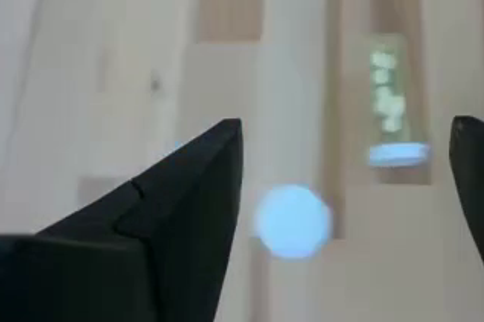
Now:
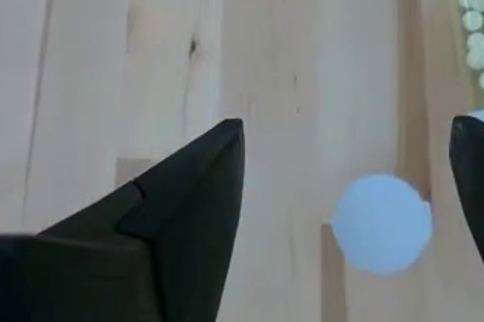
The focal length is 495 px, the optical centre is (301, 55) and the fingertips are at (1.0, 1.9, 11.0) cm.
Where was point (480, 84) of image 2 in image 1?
[383, 125]
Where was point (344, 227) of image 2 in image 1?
[264, 221]
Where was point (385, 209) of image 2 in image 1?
[295, 207]
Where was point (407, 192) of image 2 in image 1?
[311, 199]
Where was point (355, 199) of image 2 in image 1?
[273, 200]
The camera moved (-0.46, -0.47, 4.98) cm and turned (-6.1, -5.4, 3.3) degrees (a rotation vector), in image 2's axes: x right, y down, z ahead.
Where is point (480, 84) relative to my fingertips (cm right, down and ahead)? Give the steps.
In image 1: (383, 125)
Lens distortion: small
With the camera's turn undone = (383, 125) rotated by (6.1, 5.4, -3.3) degrees = (433, 66)
Shift in x = 433 - 480 = -47 px
Pixels from centre = 433 - 301 = 132 px
Depth = (focal length * move right - pixels from centre * move ahead) / shift = (495 * (-0.46) - 132 * 4.98) / (-47) = (-227.7 - 657.36) / (-47) = -885.06 / (-47) = 18.8 cm
Right of the camera = (x - centre x) * depth / focal length = (480 - 301) * 18.8 / 495 = 6.8 cm
Down from the camera = (y - centre y) * depth / focal length = (84 - 55) * 18.8 / 495 = 1.1 cm
From the fingertips = (right, down, depth) - fingertips = (6.8, 1.1, 18.8) - (1.0, 1.9, 11.0) = (5.8, -0.8, 7.8) cm
Between the fingers? no
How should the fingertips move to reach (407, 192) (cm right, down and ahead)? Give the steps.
In image 1: (311, 199)
Lens distortion: small
With the camera's turn undone = (311, 199) rotated by (6.1, 5.4, -3.3) degrees = (364, 142)
Shift in y = 142 - 192 = -50 px
Pixels from centre = 142 - 55 = 87 px
Depth = (focal length * move down - pixels from centre * move ahead) / shift = (495 * (-0.47) - 87 * 4.98) / (-50) = (-232.65 - 433.26) / (-50) = -665.91 / (-50) = 13.3 cm
Right of the camera = (x - centre x) * depth / focal length = (407 - 301) * 13.3 / 495 = 2.8 cm
Down from the camera = (y - centre y) * depth / focal length = (192 - 55) * 13.3 / 495 = 3.7 cm
From the fingertips = (right, down, depth) - fingertips = (2.8, 3.7, 13.3) - (1.0, 1.9, 11.0) = (1.8, 1.8, 2.3) cm
Between the fingers? no
